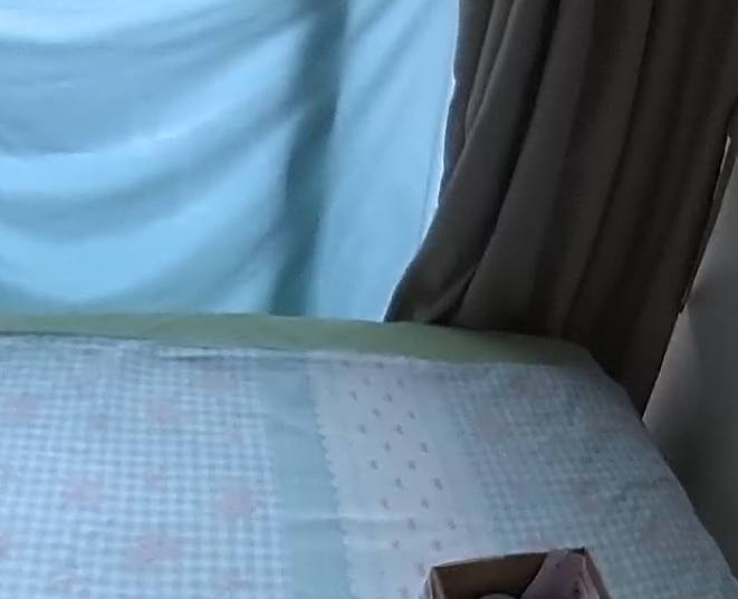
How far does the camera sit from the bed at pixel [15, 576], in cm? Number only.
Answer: 57.5
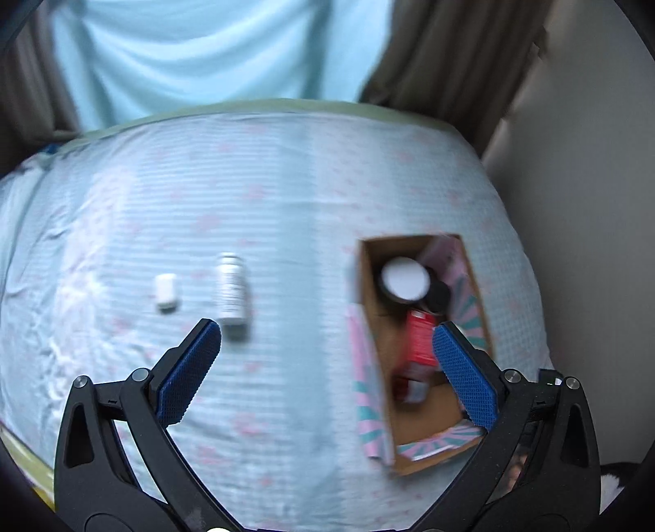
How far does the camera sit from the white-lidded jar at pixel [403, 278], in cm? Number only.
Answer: 36.7
